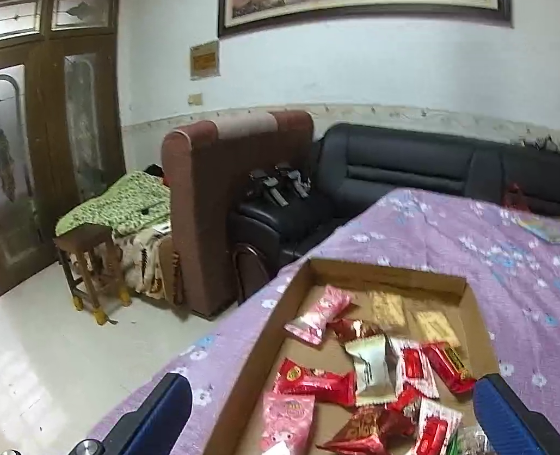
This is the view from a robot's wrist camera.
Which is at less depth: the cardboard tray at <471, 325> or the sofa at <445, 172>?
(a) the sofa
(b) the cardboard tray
(b)

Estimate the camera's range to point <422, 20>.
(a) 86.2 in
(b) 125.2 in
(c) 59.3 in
(c)

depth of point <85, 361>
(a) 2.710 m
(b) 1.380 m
(b)

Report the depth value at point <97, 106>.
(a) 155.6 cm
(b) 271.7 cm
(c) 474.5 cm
(b)

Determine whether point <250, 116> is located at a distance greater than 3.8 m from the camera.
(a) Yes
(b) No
(b)

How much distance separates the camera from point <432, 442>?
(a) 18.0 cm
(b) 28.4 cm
(a)

